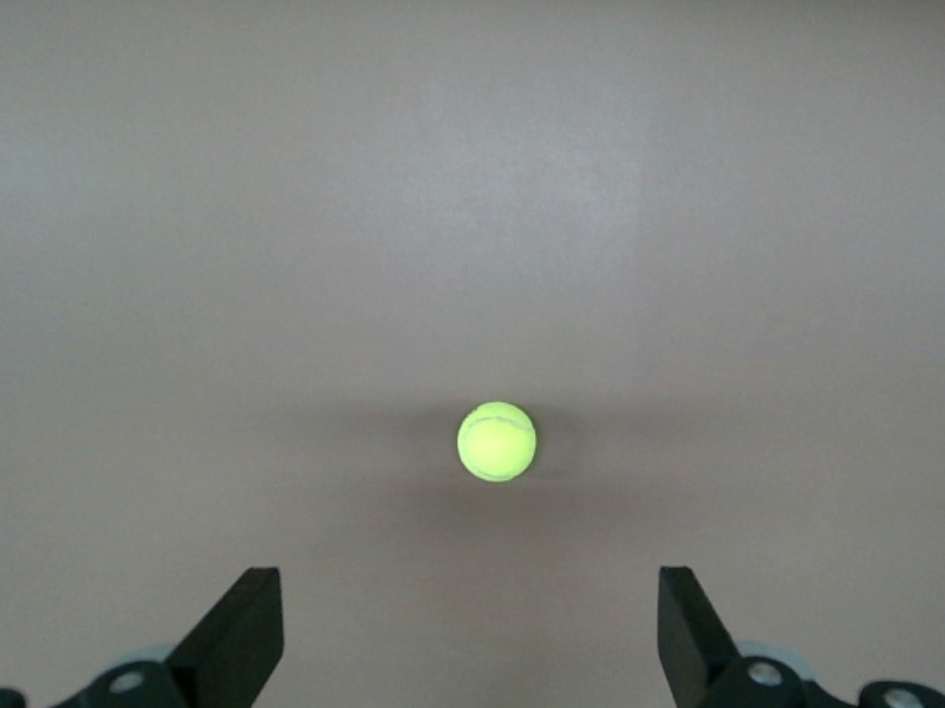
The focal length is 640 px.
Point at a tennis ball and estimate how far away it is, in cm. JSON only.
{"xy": [498, 434], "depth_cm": 49.4}
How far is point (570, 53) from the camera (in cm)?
52.4
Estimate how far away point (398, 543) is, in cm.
58.1
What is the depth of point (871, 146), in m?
0.53
